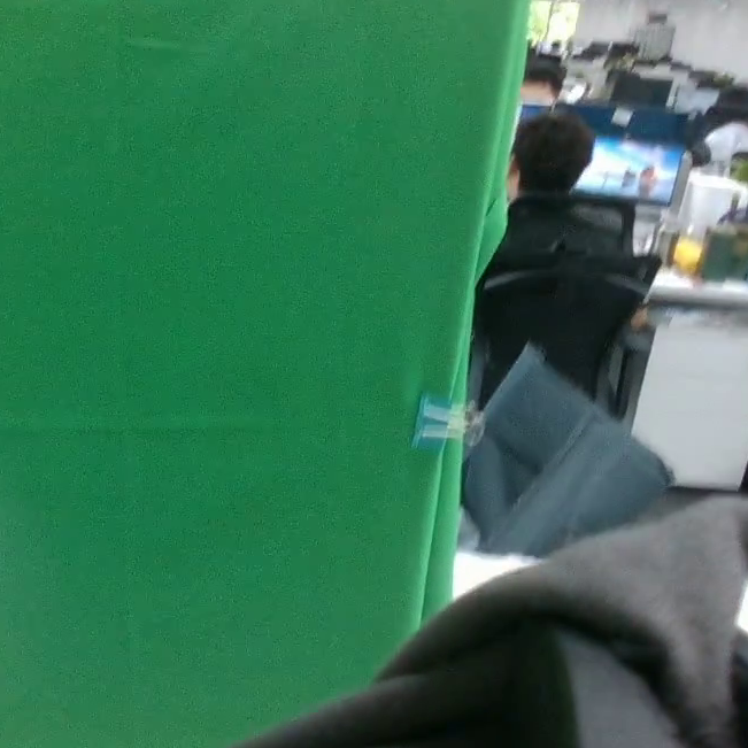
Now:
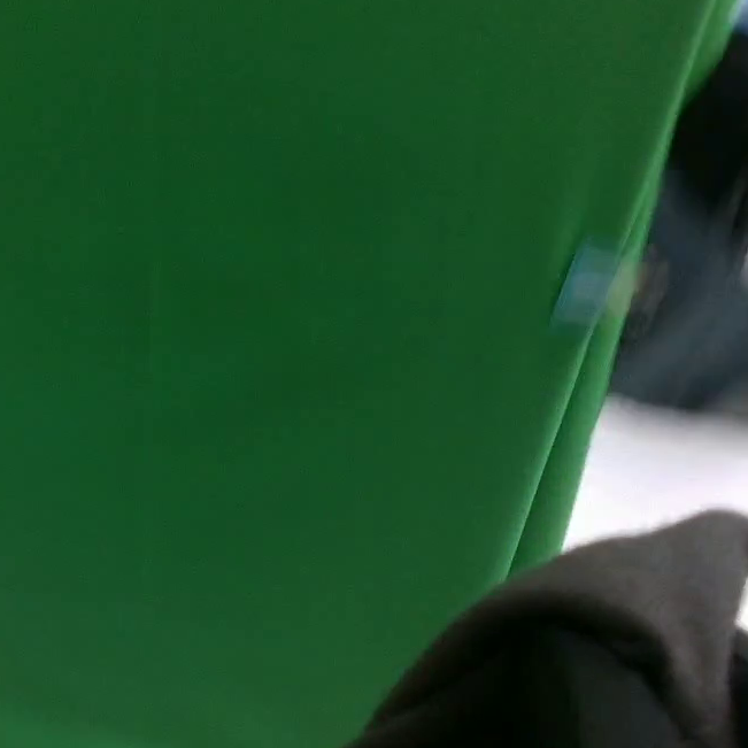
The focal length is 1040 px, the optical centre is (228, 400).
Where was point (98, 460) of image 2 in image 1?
[78, 586]
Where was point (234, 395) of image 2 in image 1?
[183, 522]
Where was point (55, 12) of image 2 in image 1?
[38, 250]
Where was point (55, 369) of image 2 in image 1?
[42, 513]
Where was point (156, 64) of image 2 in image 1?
[111, 281]
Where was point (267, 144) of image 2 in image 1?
[193, 330]
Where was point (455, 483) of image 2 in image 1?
[360, 579]
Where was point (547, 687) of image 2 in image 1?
on the gripper
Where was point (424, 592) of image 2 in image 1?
[348, 677]
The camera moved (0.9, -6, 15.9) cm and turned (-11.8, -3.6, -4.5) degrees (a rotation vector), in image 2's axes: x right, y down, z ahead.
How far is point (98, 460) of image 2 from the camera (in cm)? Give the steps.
Same point in image 1: (78, 586)
Lens distortion: small
With the camera's turn undone = (78, 586) rotated by (11.8, 3.6, 4.5) degrees = (141, 360)
Shift in y = 360 - 460 = -100 px
Pixels from centre = 360 - 400 = -40 px
Depth = (focal length * move down - pixels from centre * move ahead) / shift = (1040 * (-6) - (-40) * 15.9) / (-100) = (-6240 - (-636)) / (-100) = -5604 / (-100) = 56.0 cm
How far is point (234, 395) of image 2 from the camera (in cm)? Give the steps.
Same point in image 1: (183, 522)
Lens distortion: small
With the camera's turn undone = (183, 522) rotated by (11.8, 3.6, 4.5) degrees = (248, 306)
Shift in y = 306 - 395 = -89 px
Pixels from centre = 306 - 400 = -94 px
Depth = (focal length * move down - pixels from centre * move ahead) / shift = (1040 * (-6) - (-94) * 15.9) / (-89) = (-6240 - (-1494.6)) / (-89) = -4745.4 / (-89) = 53.3 cm
